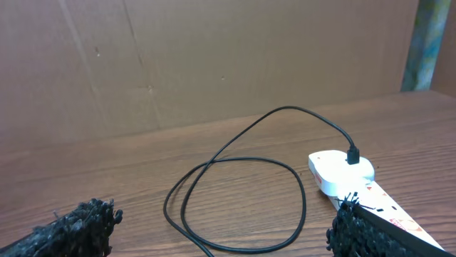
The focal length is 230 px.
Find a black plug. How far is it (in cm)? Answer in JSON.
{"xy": [353, 150], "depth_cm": 30.0}
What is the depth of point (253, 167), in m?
0.435
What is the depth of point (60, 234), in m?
0.066
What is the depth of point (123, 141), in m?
0.660
